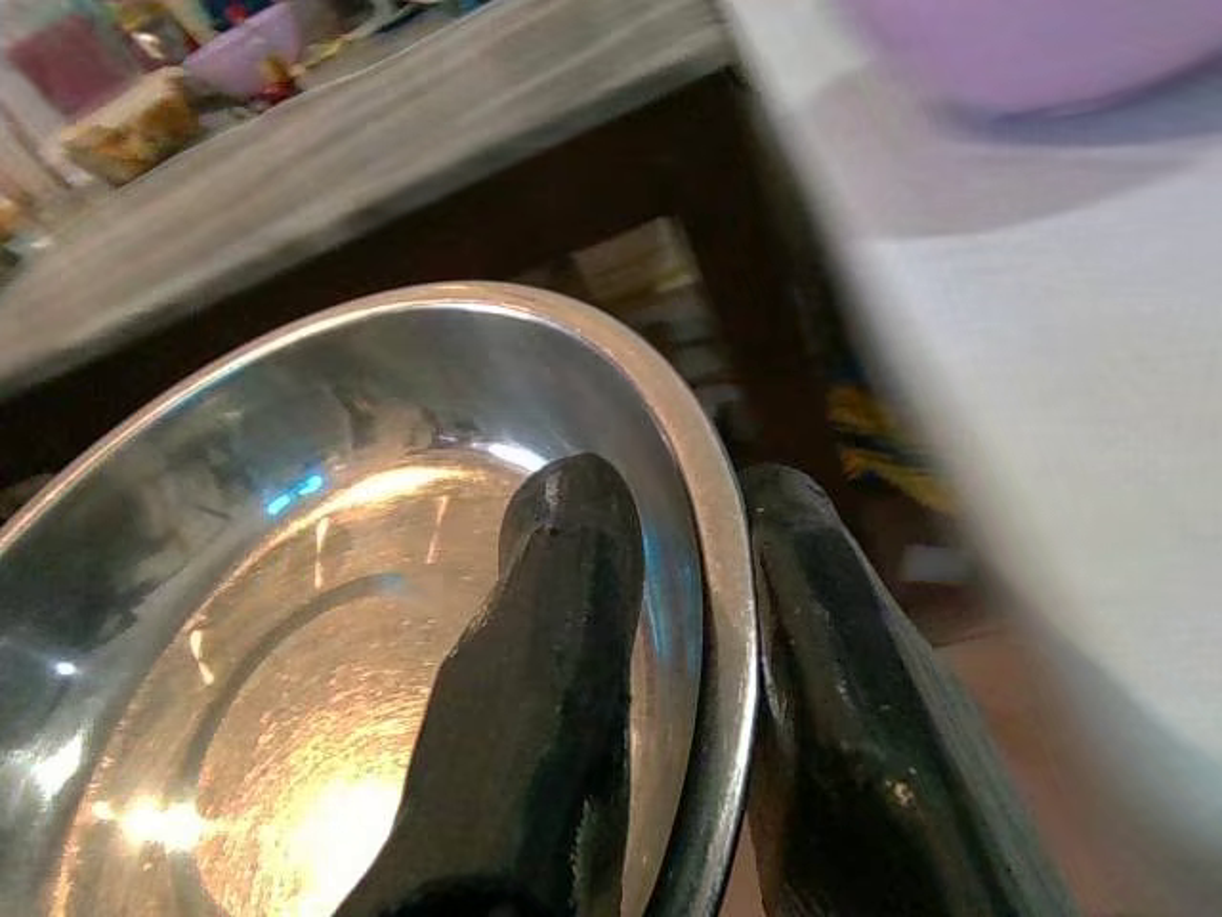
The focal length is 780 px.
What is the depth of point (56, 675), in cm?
15.5
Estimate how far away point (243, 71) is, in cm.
84.3
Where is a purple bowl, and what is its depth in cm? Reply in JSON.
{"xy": [226, 62], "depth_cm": 85.1}
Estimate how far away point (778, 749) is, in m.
0.067
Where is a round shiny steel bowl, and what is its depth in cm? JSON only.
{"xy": [239, 591], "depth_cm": 16.8}
